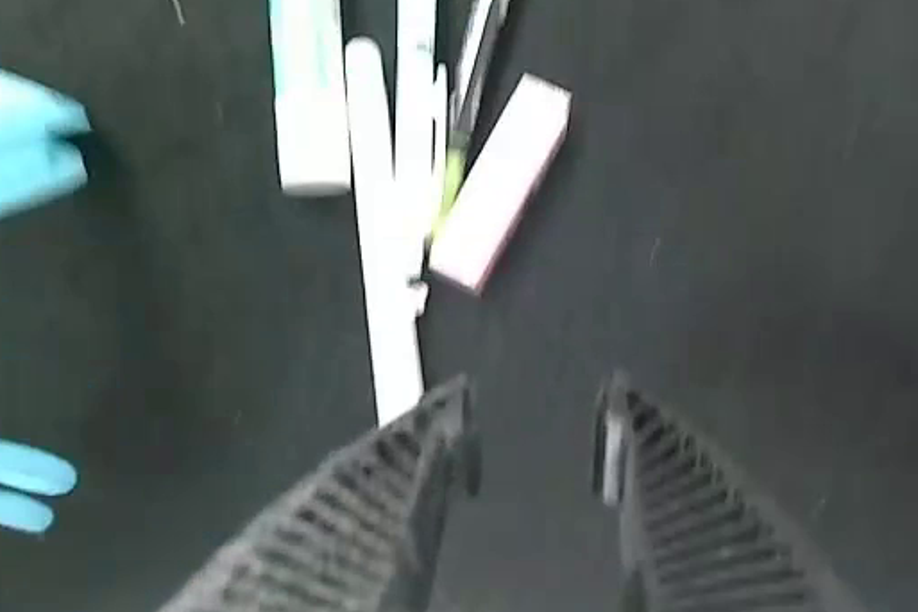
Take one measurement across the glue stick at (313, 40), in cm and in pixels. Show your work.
Real size ≈ 2.1 cm
Endpoints: (270, 43), (343, 38)
Size in the image = √((343 − 270)² + (43 − 38)²) = 73 px
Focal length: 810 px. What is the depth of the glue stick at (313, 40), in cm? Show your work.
Distance from the camera = focal length × real size ÷ size in the image = 810 × 2.1 ÷ 73 = 23.3 cm
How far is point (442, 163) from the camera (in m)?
0.245
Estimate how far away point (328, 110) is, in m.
0.242
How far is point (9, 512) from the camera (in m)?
0.235
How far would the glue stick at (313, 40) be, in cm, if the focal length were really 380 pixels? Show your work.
Distance from the camera = focal length × real size ÷ size in the image = 380 × 2.1 ÷ 73 = 10.9 cm
